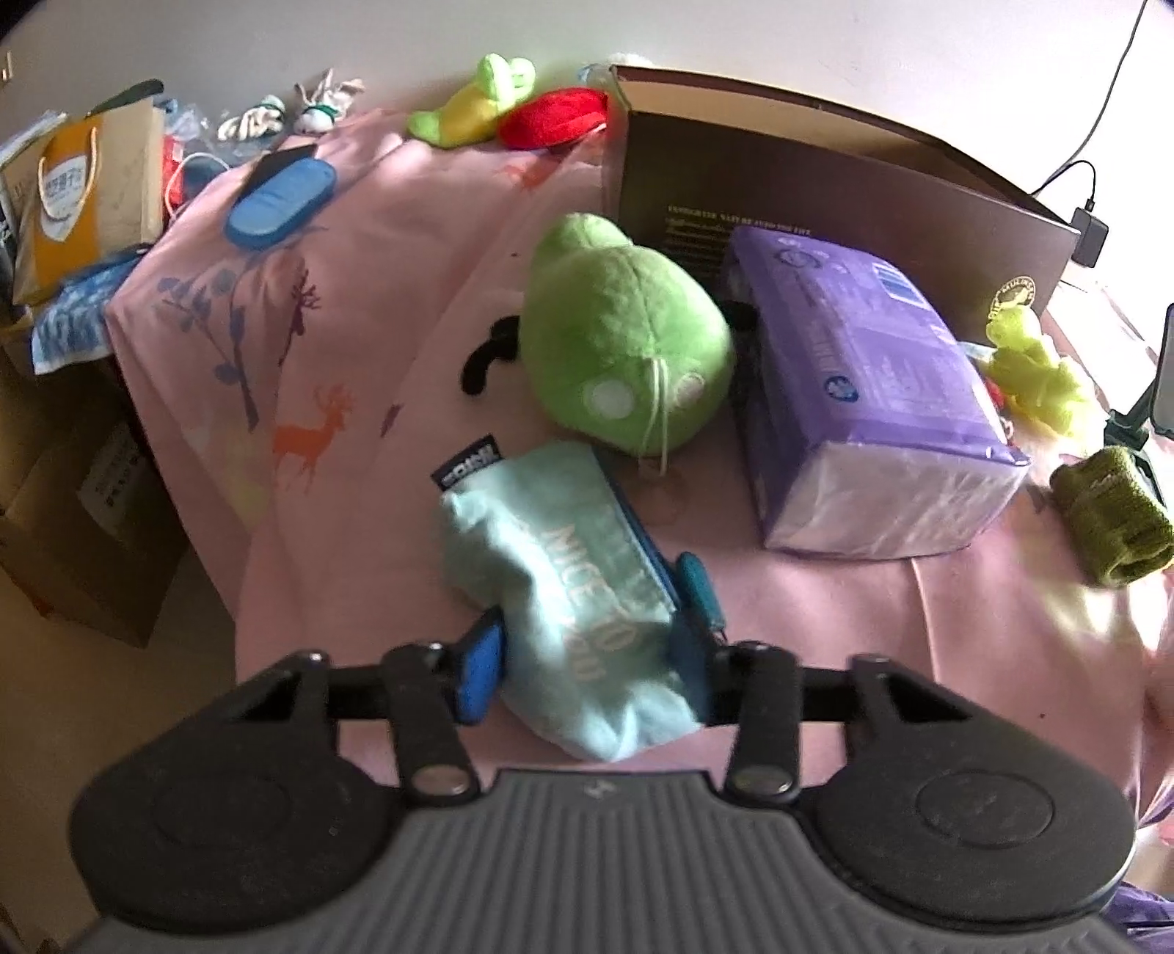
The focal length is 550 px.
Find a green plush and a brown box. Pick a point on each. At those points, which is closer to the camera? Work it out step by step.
Green plush: pixel (625, 346), depth ≈ 17.0 cm
Brown box: pixel (706, 157), depth ≈ 22.6 cm
Compare the depths: 17.0 < 22.6
Answer: green plush
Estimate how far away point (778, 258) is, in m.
0.22
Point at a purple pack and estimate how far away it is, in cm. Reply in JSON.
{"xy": [878, 452], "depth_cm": 15.4}
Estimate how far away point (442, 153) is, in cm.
50.2
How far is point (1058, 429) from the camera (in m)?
0.25
